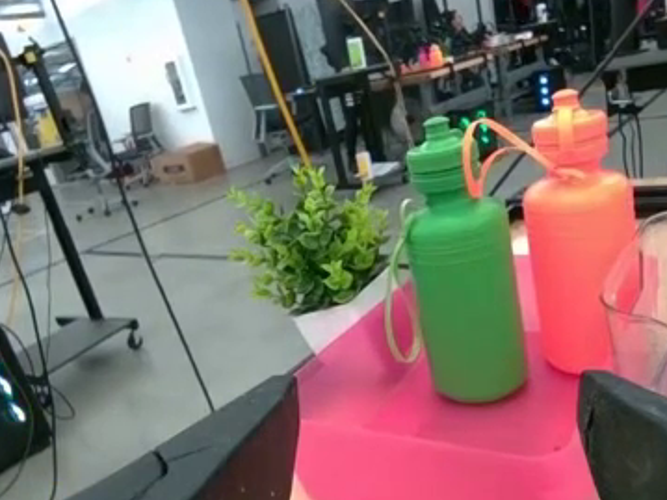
If the gripper must move toward the leafy plant, should it shift left or right in the camera image? Answer: Left
If a flashlight at the leafy plant were aimed straight at the green bottle near <467, 266>, which way across the photo would its beam point, right or left? Answer: Right
If you cut the photo vertically between the green bottle near <467, 266> and the orange bottle near <582, 240>, would the orange bottle near <582, 240> be on the right-hand piece? Answer: Yes
